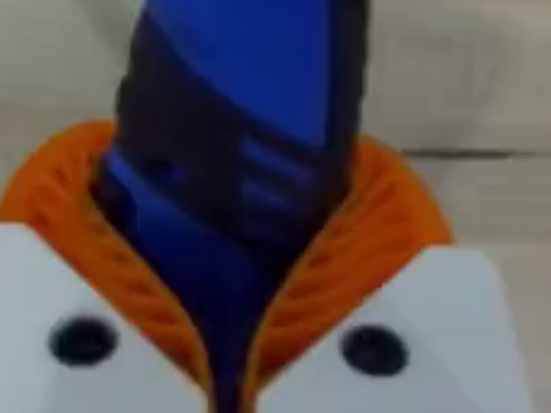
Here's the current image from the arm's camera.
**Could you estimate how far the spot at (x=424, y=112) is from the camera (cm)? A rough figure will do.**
It's roughly 33 centimeters from the lens.

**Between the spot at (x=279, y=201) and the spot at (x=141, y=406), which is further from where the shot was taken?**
The farther one is the spot at (x=279, y=201).

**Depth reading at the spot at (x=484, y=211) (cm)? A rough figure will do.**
Around 34 centimeters.

